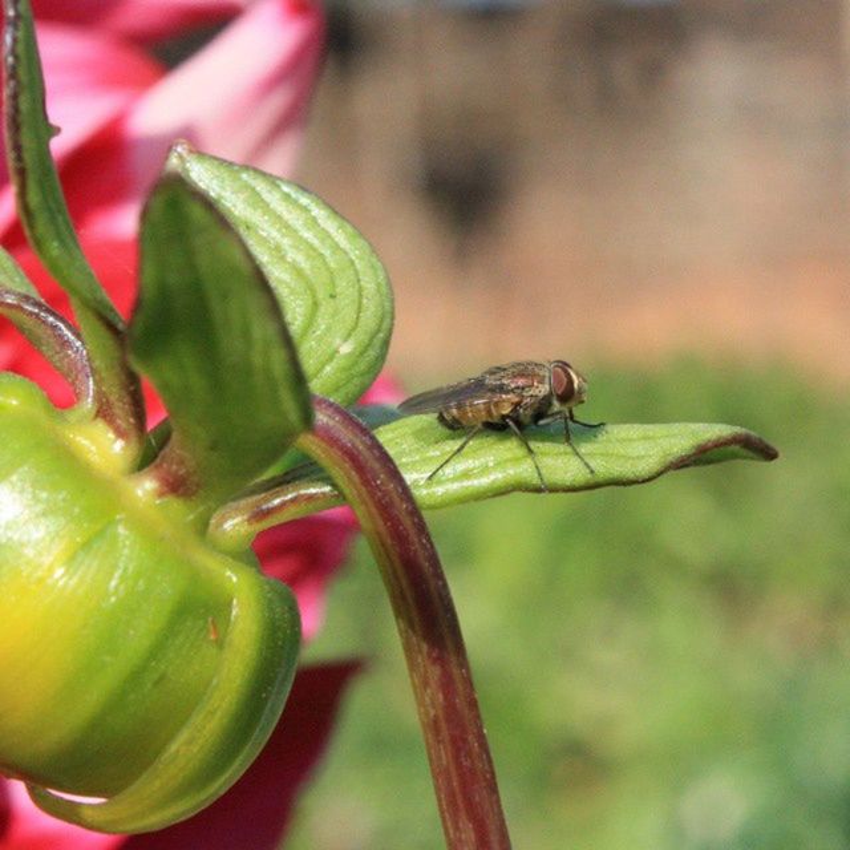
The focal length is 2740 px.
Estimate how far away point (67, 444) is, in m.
0.103
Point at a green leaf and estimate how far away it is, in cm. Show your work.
Location: (502, 464)
Edges: (211, 519), (769, 444)
Size in the image = √((769 − 211)² + (519 − 444)²) = 563 px
Actual size ≈ 2.2 cm
Distance from the camera = focal length × actual size ÷ size in the image = 2740 × 2.2 ÷ 563 = 10.7 cm
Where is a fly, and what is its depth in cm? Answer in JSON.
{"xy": [508, 403], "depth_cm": 11.7}
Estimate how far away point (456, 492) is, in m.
0.104
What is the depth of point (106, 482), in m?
0.103
